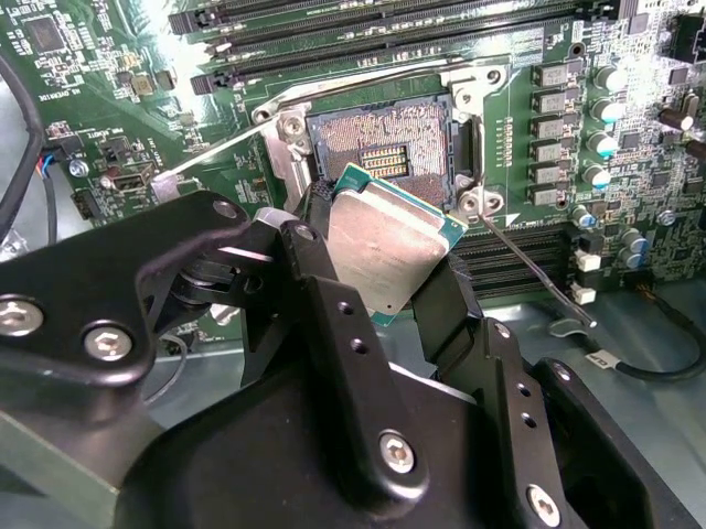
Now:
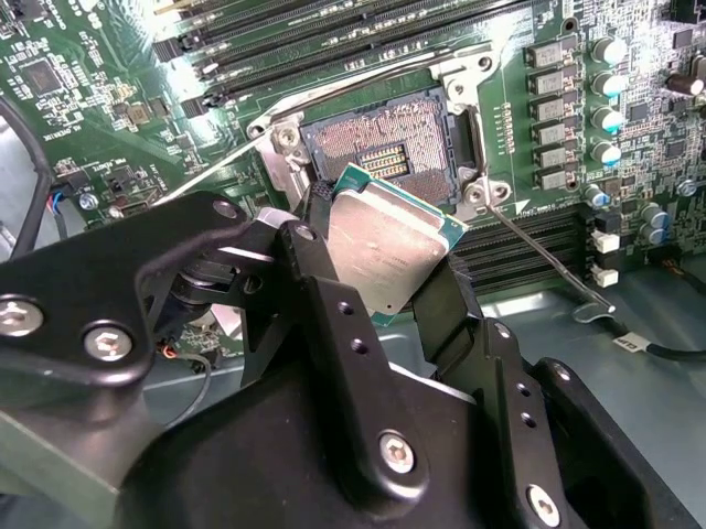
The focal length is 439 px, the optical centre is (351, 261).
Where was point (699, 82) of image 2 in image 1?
[689, 118]
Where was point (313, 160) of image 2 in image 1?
[316, 151]
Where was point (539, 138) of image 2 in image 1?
[537, 155]
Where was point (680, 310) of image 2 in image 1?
[649, 332]
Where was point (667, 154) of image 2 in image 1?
[652, 184]
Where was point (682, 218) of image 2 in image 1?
[658, 246]
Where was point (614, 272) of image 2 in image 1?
[592, 291]
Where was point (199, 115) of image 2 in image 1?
[207, 93]
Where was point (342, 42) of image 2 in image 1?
[358, 38]
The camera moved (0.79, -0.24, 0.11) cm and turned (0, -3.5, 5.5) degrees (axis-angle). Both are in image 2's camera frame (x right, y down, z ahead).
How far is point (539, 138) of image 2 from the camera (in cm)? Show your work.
In image 1: (537, 155)
Lens distortion: small
Without the rotation = (537, 155) rotated by (0, 3.5, -5.5) degrees = (558, 133)
Parallax in x = 558 - 539 = 19 px
Pixels from centre = 558 - 351 = 207 px
Depth = (focal length × move right - pixels from centre × move ahead) / parallax = (439 × 0.79 - 207 × 0.11) / 19 = (346.81 - 22.77) / 19 = 324.04 / 19 = 17.1 cm
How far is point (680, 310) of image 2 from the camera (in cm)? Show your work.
In image 1: (649, 332)
Lens distortion: small
Without the rotation = (649, 332) rotated by (0, 3.5, -5.5) degrees = (696, 304)
Parallax in x = 696 - 680 = 16 px
Pixels from centre = 696 - 351 = 345 px
Depth = (focal length × move right - pixels from centre × move ahead) / parallax = (439 × 0.79 - 345 × 0.11) / 16 = (346.81 - 37.95) / 16 = 308.86 / 16 = 19.3 cm
